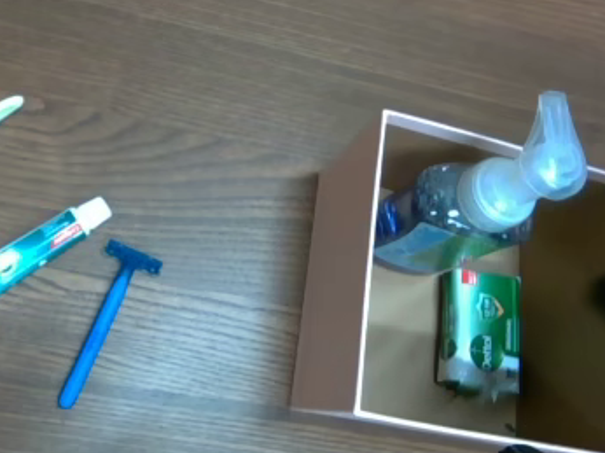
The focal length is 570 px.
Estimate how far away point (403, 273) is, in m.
0.44
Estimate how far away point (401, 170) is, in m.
0.42
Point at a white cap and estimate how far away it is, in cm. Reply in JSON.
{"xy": [504, 184], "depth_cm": 31.7}
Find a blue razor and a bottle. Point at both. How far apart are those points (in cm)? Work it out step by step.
Blue razor: pixel (135, 261), depth ≈ 39.0 cm
Bottle: pixel (457, 217), depth ≈ 34.0 cm
Gap across the image ≈ 20.2 cm
Depth gap = 39.0 - 34.0 = 5.0 cm
Distance = √(gap across the image² + depth gap²) = √(20.2² + 5.0²) = 20.8 cm
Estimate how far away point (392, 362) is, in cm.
42.3
